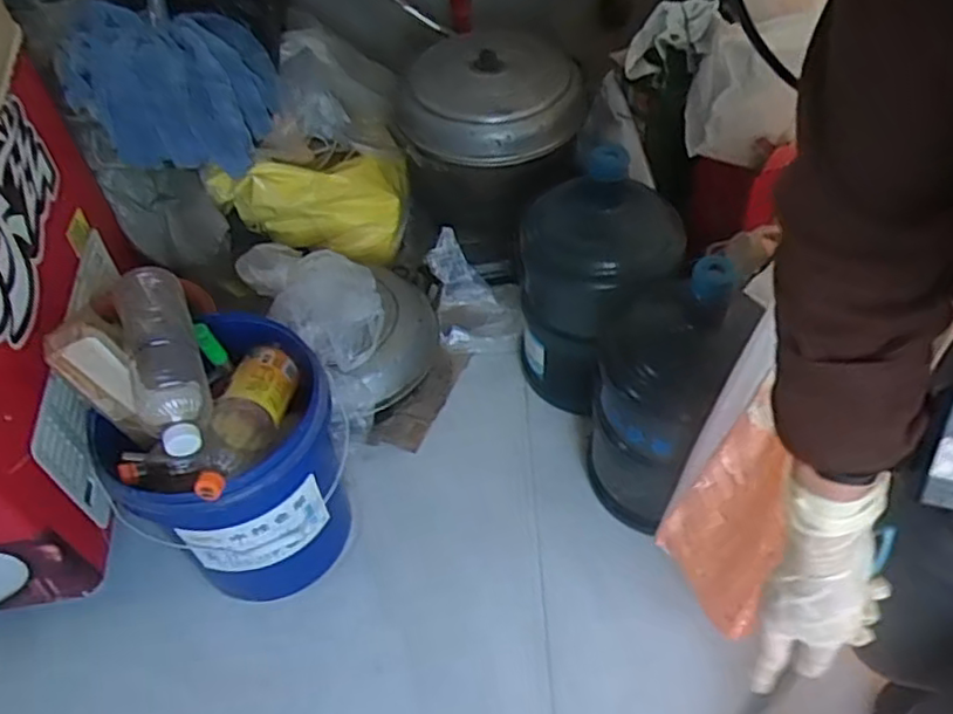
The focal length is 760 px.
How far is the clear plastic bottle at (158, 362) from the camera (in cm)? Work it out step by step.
Edge pixels: (147, 266), (184, 457)
Real size ≈ 24.3 cm
Size in pixels = √((184 − 147)² + (457 − 266)²) = 195 px
Distance from the camera = focal length × real size ÷ size in pixels = 760 × 24.3 ÷ 195 = 94.7 cm
